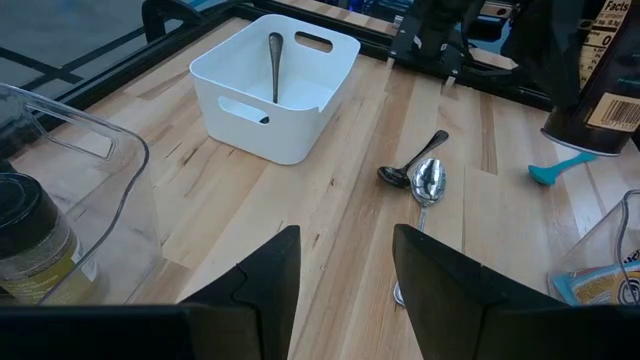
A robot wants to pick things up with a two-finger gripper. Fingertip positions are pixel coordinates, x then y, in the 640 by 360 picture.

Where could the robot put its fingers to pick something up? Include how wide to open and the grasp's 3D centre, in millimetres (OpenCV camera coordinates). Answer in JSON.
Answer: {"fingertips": [[417, 162], [433, 212]], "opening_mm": 76, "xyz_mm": [117, 3, 368]}

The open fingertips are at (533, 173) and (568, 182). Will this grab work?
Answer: No

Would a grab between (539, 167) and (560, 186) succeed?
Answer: Yes

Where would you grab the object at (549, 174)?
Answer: [[540, 164], [563, 186]]

